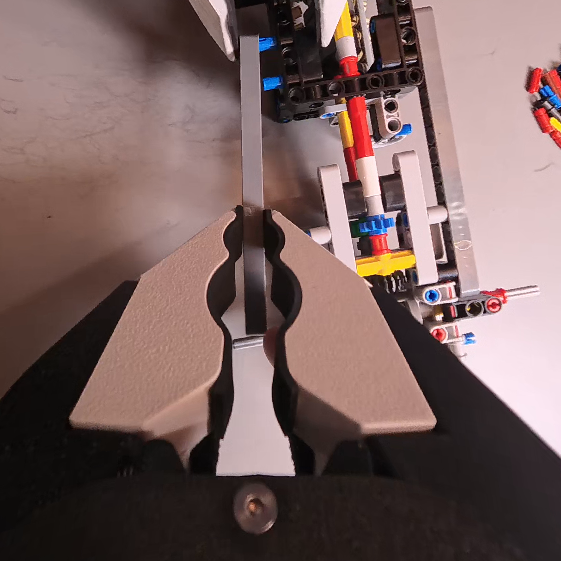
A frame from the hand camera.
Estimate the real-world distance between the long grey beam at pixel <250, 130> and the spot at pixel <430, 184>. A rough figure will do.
I get 115 millimetres.
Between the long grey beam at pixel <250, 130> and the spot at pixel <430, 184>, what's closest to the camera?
Looks like the long grey beam at pixel <250, 130>.
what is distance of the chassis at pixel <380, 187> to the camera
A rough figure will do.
Its depth is about 151 millimetres.
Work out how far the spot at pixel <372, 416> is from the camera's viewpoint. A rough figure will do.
Approximately 69 millimetres.
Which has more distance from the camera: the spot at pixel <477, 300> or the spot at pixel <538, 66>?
The spot at pixel <538, 66> is the more distant one.
